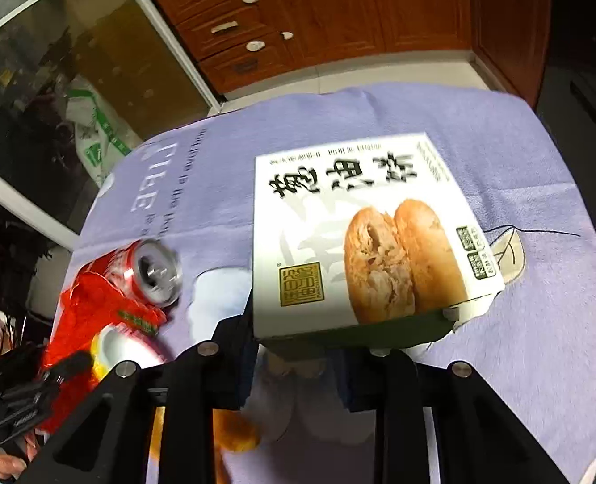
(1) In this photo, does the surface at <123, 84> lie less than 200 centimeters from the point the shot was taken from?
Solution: yep
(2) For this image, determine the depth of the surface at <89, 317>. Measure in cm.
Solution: 16.6 centimeters
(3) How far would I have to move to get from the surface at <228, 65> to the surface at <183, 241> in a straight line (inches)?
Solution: 44.7 inches
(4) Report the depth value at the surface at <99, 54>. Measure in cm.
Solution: 73.9 centimeters
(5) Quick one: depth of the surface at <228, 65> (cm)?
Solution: 101.9 centimeters
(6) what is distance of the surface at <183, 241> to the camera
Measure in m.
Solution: 0.232 meters
